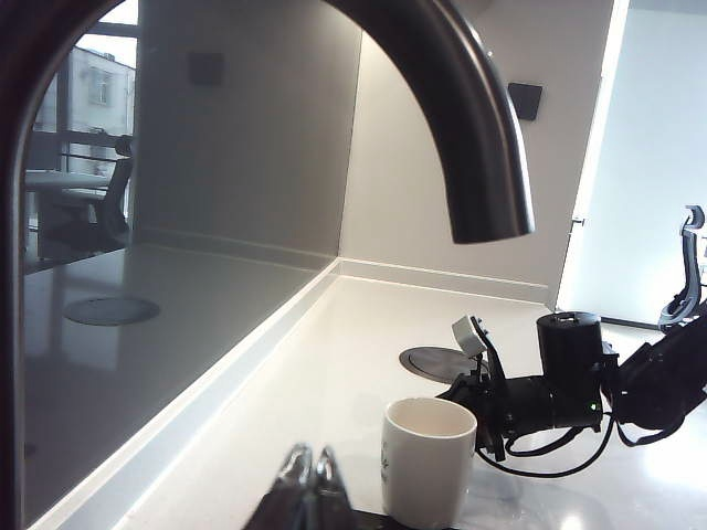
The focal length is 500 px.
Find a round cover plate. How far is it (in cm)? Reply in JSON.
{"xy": [433, 362], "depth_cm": 84.9}
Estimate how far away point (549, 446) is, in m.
0.569
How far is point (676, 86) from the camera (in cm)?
328.0
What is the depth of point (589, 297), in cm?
362.4
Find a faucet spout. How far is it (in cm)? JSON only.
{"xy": [470, 133], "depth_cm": 13.8}
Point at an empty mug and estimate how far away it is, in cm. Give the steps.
Position in the image: (429, 462)
Edges: (381, 460), (471, 466)
Span in pixels = √((471 - 381)² + (466 - 460)²) = 90 px
Real span ≈ 8.3 cm
Distance = focal length · real span / span in pixels = 500 · 8.3 / 90 = 46.1 cm
